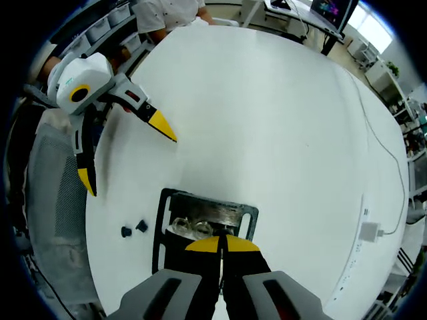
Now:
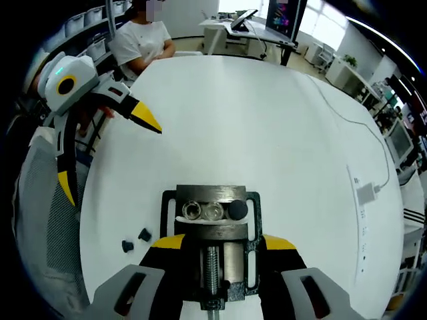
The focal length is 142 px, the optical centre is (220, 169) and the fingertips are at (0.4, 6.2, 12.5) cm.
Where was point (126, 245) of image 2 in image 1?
[125, 231]
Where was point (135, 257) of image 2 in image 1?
[132, 244]
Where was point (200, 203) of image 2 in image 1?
[192, 219]
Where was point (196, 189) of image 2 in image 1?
[192, 205]
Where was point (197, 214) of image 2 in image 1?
[187, 228]
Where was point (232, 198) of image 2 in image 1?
[225, 220]
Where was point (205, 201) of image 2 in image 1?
[198, 218]
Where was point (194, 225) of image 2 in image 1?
[181, 237]
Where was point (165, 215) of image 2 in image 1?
[162, 211]
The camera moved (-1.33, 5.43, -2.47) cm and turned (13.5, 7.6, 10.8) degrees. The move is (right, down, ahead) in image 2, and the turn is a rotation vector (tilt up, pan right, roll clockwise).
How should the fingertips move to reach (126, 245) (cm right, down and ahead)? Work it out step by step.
In image 1: (125, 231)
Lens distortion: too large to triangulate
Depth by eye ≈ 14.4 cm
Right of the camera ≈ -13.1 cm
Down from the camera ≈ 10.5 cm
Offset = (right, down, depth) − fingertips = (-13.1, 10.5, 14.4) − (0.4, 6.2, 12.5) = (-13.5, 4.3, 1.9) cm
If I closed now, would that point be between the fingertips? no
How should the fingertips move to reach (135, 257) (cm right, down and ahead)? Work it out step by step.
In image 1: (132, 244)
Lens distortion: too large to triangulate
Depth by eye ≈ 14.7 cm
Right of the camera ≈ -12.3 cm
Down from the camera ≈ 12.6 cm
Offset = (right, down, depth) − fingertips = (-12.3, 12.6, 14.7) − (0.4, 6.2, 12.5) = (-12.7, 6.4, 2.2) cm
If I closed now, would that point be between the fingertips? no
